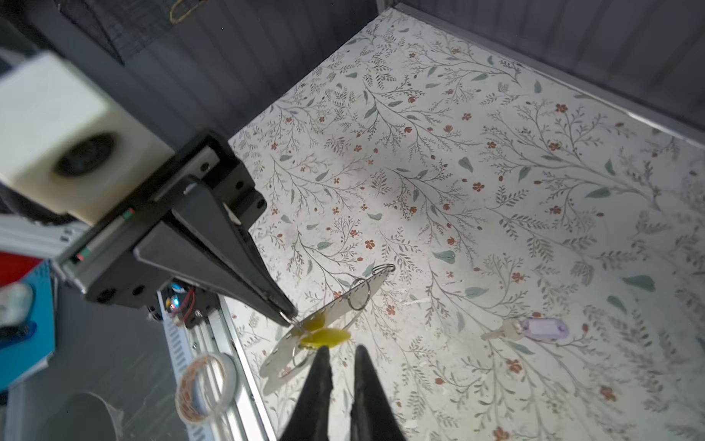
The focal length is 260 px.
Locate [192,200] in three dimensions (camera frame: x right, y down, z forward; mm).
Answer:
(-83, -10, 130)

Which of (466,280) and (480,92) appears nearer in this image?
(466,280)

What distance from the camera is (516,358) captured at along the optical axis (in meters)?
0.337

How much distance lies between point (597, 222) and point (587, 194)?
1.67 inches

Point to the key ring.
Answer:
(369, 293)

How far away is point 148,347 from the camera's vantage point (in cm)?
48.3

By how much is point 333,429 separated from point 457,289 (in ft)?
0.816

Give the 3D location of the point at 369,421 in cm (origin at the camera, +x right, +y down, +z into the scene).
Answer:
(0.4, 4.5, 6.3)

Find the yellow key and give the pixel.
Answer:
(326, 335)

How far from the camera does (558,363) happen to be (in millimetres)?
325

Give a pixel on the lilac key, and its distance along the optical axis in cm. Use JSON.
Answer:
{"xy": [538, 329], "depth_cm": 33.9}

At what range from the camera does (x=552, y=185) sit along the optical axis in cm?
40.4

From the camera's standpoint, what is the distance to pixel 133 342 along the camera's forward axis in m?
0.497

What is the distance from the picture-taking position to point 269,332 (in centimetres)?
43.4

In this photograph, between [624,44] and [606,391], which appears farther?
[624,44]

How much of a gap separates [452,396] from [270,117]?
64.3 centimetres

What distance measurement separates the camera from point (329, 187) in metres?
0.513

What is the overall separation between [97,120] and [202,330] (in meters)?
0.493

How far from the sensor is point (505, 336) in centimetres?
34.7

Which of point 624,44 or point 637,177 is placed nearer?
point 637,177
